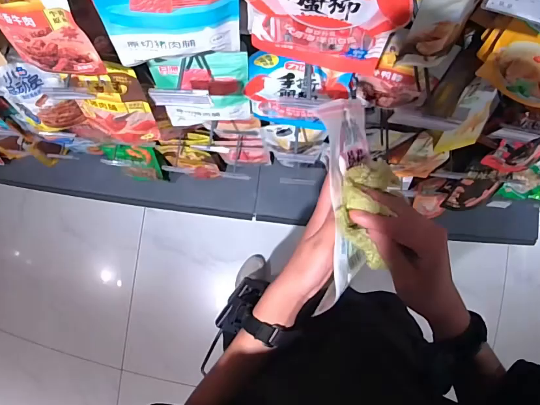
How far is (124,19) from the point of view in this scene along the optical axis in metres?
0.41

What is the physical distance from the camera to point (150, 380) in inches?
60.04

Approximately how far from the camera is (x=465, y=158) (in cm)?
92.3

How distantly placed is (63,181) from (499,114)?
1.47 metres

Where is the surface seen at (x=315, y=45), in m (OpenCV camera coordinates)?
(0.063, -0.194, 0.476)

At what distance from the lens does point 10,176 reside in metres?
1.45

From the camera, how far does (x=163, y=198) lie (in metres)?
1.44

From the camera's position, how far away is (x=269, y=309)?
44.6 cm

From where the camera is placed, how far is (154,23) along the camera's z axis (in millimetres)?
420

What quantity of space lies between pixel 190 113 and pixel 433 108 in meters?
0.50

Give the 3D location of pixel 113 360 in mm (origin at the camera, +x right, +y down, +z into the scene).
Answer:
(-636, 697, 1531)

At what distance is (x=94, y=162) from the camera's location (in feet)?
4.54

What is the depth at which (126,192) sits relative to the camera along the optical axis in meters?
1.42

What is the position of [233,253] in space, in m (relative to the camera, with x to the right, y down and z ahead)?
(-0.147, 0.210, 1.625)
